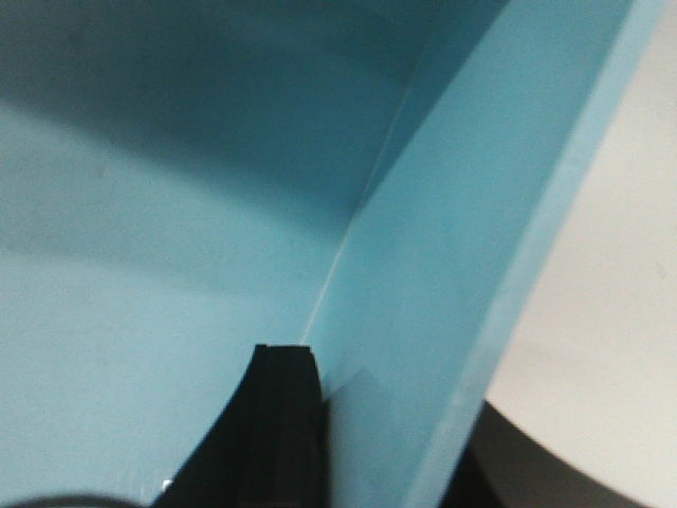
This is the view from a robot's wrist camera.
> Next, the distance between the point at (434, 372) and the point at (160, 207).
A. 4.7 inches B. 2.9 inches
A
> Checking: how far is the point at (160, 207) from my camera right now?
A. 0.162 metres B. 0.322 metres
A
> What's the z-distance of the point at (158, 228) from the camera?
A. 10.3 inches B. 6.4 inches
B
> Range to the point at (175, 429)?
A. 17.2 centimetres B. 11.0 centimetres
A
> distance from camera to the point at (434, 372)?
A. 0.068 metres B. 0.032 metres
A
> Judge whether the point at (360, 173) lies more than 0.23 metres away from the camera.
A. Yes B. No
B
